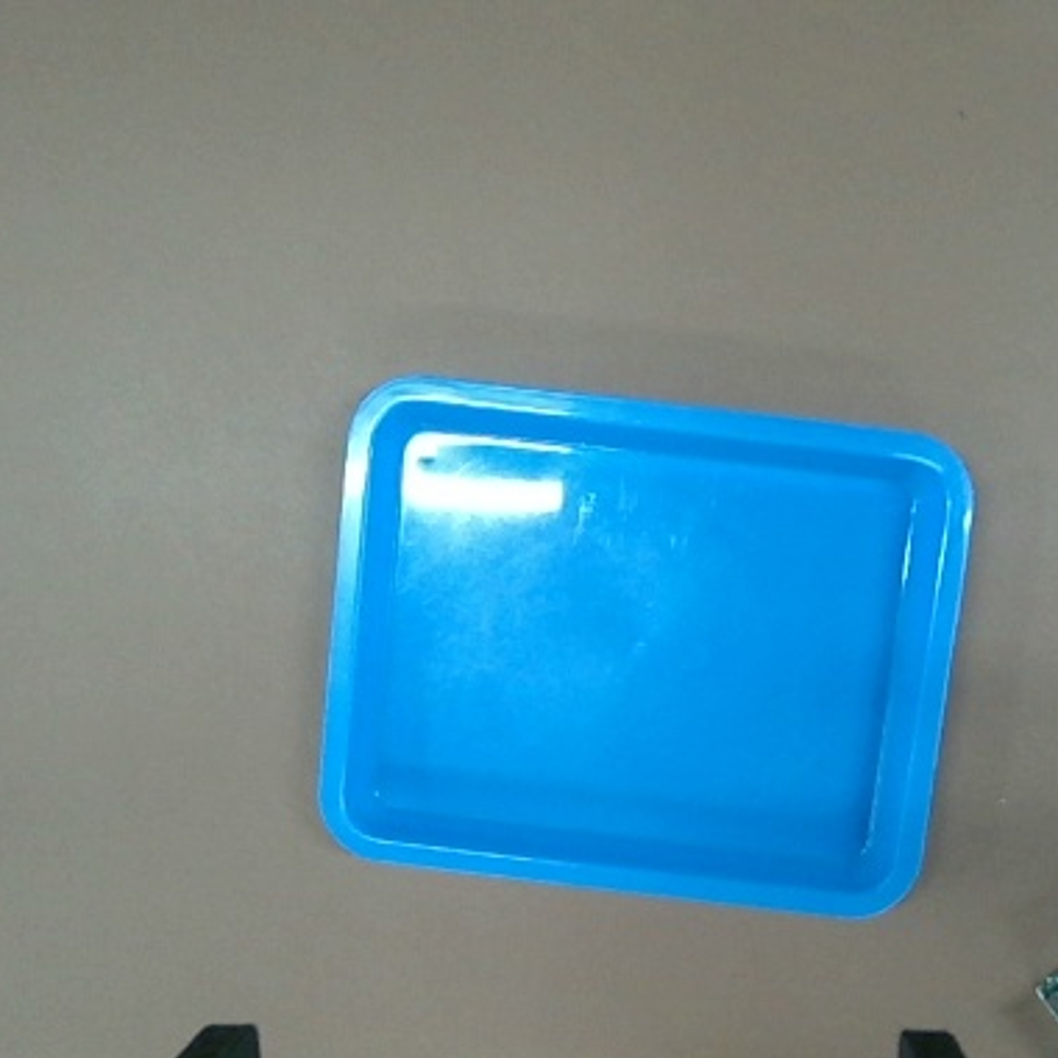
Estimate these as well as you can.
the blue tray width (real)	0.334 m.
